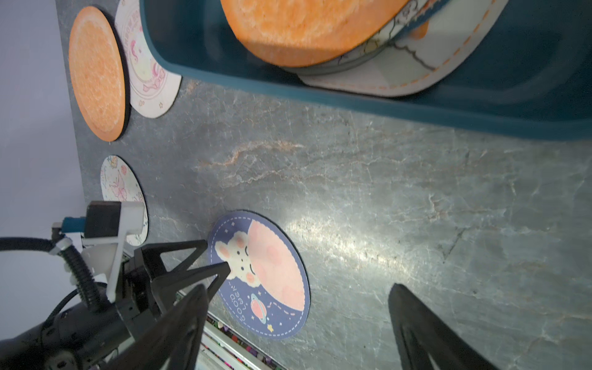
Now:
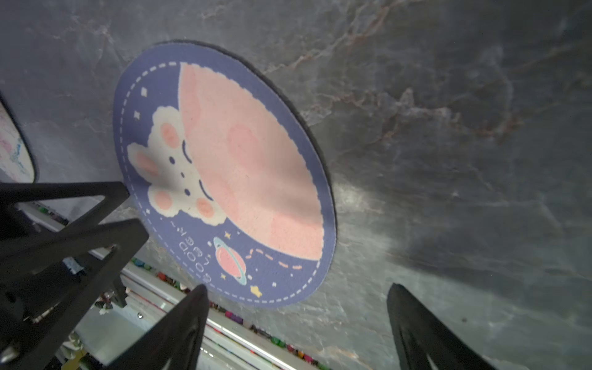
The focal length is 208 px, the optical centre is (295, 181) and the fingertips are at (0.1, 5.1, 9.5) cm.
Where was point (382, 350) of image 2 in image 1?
[334, 368]
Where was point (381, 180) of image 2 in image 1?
[325, 277]
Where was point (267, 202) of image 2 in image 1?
[280, 279]
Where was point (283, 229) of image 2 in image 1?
[287, 293]
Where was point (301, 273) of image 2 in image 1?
[294, 318]
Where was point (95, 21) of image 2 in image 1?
[217, 194]
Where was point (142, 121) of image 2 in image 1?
[228, 234]
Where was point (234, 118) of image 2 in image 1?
[270, 243]
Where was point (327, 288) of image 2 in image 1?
[306, 327]
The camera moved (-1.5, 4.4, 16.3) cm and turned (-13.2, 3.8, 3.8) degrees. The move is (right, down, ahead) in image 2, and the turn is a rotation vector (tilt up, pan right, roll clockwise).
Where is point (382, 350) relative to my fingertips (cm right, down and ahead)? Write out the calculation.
In image 1: (334, 368)
Lens distortion: small
Corrected for the turn = (334, 368) rotated by (13.2, -3.8, -3.8) degrees = (324, 292)
Shift in x = 324 - 382 = -58 px
Pixels from centre = 324 - 295 = 29 px
Depth = (focal length · move right - pixels from centre · move ahead) / shift = (208 · (-1.5) - 29 · 16.3) / (-58) = (-312 - 472.7) / (-58) = -784.7 / (-58) = 13.5 cm
Right of the camera ≈ 5.6 cm
Down from the camera ≈ 10.3 cm
Offset = (right, down, depth) - fingertips = (5.6, 10.3, 13.5) - (0.1, 5.1, 9.5) = (5.5, 5.2, 4.0) cm
Would closing now pinch that exact spot? no
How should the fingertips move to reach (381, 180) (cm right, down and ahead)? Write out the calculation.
In image 1: (325, 277)
Lens distortion: small
Corrected for the turn = (325, 277) rotated by (13.2, -3.8, -3.8) degrees = (314, 222)
Shift in x = 314 - 381 = -67 px
Pixels from centre = 314 - 295 = 19 px
Depth = (focal length · move right - pixels from centre · move ahead) / shift = (208 · (-1.5) - 19 · 16.3) / (-67) = (-312 - 309.7) / (-67) = -621.7 / (-67) = 9.3 cm
Right of the camera = (x - centre x) · depth / focal length = (381 - 295) · 9.3 / 208 = 3.8 cm
Down from the camera = (y - centre y) · depth / focal length = (180 - 181) · 9.3 / 208 = 0.0 cm
Offset = (right, down, depth) - fingertips = (3.8, 0.0, 9.3) - (0.1, 5.1, 9.5) = (3.7, -5.1, -0.2) cm
Would closing now pinch that exact spot? no
